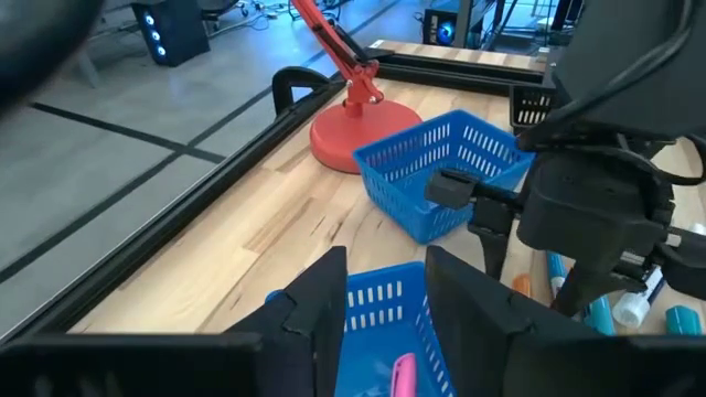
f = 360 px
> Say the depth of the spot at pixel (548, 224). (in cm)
Roughly 17.6 centimeters.
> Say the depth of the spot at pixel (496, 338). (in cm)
Roughly 6.4 centimeters.
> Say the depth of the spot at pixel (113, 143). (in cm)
Roughly 212.1 centimeters.
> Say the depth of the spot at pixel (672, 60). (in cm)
Roughly 12.7 centimeters.
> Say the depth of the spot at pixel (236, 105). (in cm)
Roughly 241.6 centimeters.
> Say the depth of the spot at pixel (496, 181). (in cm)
Roughly 31.3 centimeters.
